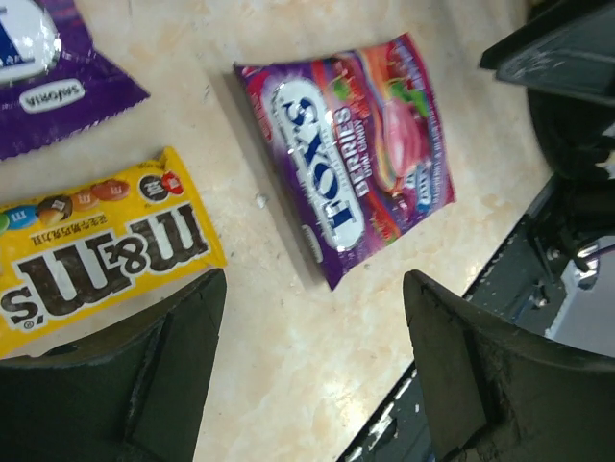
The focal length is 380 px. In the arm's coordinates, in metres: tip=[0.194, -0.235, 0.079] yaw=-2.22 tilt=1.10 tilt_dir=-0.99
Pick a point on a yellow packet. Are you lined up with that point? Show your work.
Yellow packet: at (84, 249)
Going straight down, the gripper lands at: (247, 280)
Offset right in the picture ≈ -0.080 m
Offset up in the picture ≈ 0.012 m
Picture right, in the arm's axes = (cos(yaw), sin(yaw)) = (cos(-2.22), sin(-2.22)) = (-0.605, -0.797)
Picture up, in the arm's axes = (-sin(yaw), cos(yaw)) = (0.797, -0.605)
Move = offset right · picture right + offset up · picture up = -0.080 · (-0.605, -0.797) + 0.012 · (0.797, -0.605) = (0.058, 0.057) m
Target = tip + move = (0.194, -0.235) + (0.058, 0.057) = (0.252, -0.178) m
Distance to move = √(0.058² + 0.057²) = 0.081 m
Lined up (within 0.02 m)? 0.081 ≥ 0.02, so no
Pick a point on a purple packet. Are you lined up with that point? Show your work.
Purple packet: at (349, 120)
Going straight down, the gripper lands at: (247, 280)
Offset right in the picture ≈ 0.051 m
Offset up in the picture ≈ 0.094 m
Picture right, in the arm's axes = (cos(yaw), sin(yaw)) = (cos(-2.22), sin(-2.22)) = (-0.605, -0.797)
Picture up, in the arm's axes = (-sin(yaw), cos(yaw)) = (0.797, -0.605)
Move = offset right · picture right + offset up · picture up = 0.051 · (-0.605, -0.797) + 0.094 · (0.797, -0.605) = (0.044, -0.098) m
Target = tip + move = (0.194, -0.235) + (0.044, -0.098) = (0.238, -0.333) m
Distance to move = √(0.044² + (-0.098)²) = 0.107 m
Lined up (within 0.02 m)? 0.107 ≥ 0.02, so no
